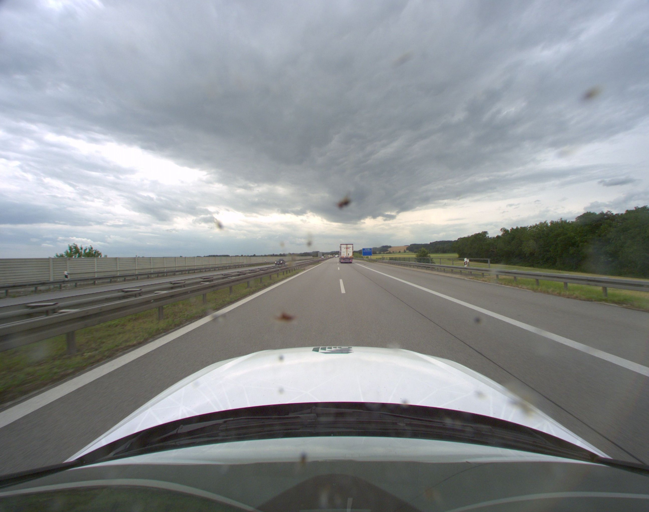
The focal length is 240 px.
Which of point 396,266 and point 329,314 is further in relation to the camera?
point 396,266

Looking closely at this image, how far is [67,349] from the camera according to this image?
4.03m

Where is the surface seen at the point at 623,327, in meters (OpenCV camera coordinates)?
(6.07, 1.49, 5.01)

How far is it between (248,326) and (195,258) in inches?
1315

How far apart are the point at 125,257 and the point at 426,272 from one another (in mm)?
28022

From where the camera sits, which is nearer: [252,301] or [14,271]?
[252,301]

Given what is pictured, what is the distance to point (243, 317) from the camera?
623 cm

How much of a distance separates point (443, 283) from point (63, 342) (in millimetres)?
14318

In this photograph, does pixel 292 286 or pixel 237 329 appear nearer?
pixel 237 329

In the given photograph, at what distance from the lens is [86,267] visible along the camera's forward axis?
763 inches

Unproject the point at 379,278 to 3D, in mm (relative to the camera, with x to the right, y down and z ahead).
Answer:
(3406, 1617, 16528)

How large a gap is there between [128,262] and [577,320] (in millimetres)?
30514

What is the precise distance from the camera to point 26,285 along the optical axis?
47.8ft

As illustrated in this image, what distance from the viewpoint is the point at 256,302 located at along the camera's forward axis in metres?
8.37

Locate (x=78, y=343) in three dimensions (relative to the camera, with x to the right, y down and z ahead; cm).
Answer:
(-418, 146, 405)

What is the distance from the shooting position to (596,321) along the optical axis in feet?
18.3

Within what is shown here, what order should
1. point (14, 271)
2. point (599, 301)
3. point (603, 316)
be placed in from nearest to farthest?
point (603, 316), point (599, 301), point (14, 271)

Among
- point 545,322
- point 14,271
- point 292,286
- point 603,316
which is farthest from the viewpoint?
point 14,271

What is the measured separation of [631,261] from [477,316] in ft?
337

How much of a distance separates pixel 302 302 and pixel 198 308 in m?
3.15

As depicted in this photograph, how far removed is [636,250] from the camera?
62377mm

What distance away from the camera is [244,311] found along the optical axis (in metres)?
6.90

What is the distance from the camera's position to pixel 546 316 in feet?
19.6
